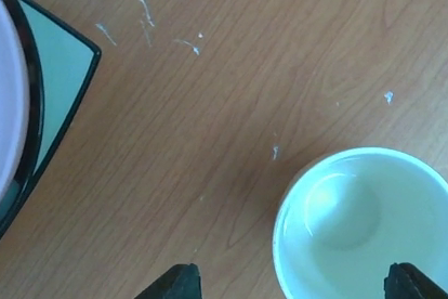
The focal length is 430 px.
Would rotating the camera to the left push the white square plate at x=64, y=68 further from the centre of view?
No
Is the dark-rimmed plate at x=31, y=90's pixel x-coordinate less than half the image width?
Yes
